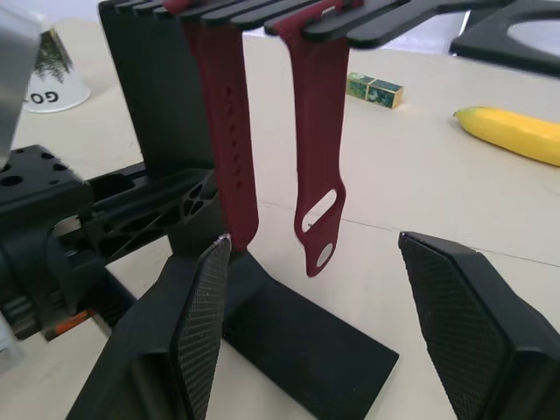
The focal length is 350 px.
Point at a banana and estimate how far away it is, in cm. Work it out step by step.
Location: (531, 137)
Edge pixels: (504, 147), (515, 113)
Size in pixels = √((515 - 504)² + (147 - 113)²) = 36 px
Physical size ≈ 3.7 cm
Distance = focal length × physical size / size in pixels = 350 × 3.7 / 36 = 36.0 cm
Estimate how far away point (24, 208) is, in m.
0.09
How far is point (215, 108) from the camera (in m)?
0.09
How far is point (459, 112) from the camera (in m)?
0.37
